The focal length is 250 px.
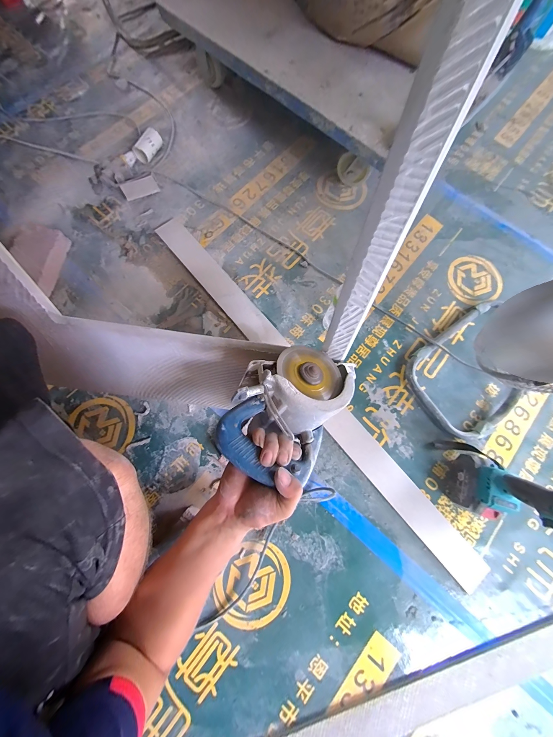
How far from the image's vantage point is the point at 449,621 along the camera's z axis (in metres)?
0.520

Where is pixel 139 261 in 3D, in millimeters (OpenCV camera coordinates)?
(-394, -307, 708)

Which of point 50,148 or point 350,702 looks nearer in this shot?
point 350,702

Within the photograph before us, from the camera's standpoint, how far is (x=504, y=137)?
0.857m

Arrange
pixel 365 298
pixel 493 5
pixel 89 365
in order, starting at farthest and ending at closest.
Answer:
1. pixel 89 365
2. pixel 365 298
3. pixel 493 5

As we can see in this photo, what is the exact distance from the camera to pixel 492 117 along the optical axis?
2.867ft

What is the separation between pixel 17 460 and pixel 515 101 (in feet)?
5.483

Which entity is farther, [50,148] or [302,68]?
[50,148]

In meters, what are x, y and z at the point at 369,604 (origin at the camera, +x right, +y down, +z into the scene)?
(0.201, 0.511, 0.534)

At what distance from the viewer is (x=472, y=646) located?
51.0 centimetres

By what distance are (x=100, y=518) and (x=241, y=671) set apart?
1.901ft

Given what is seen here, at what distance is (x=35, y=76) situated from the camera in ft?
2.851

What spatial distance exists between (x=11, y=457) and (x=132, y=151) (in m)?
0.951

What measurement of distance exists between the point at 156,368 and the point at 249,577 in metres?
0.487

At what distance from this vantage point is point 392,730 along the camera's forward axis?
0.484 metres

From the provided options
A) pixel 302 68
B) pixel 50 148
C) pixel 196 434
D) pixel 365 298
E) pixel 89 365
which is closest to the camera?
pixel 365 298

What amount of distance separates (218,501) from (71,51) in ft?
5.206

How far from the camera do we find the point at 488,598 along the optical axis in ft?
1.798

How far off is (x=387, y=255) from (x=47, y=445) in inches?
13.59

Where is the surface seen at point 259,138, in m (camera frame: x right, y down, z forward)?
(-0.055, -0.760, 0.814)

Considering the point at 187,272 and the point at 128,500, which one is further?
the point at 187,272

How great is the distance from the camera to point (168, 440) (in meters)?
0.598

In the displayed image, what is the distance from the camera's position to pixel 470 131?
84.2cm
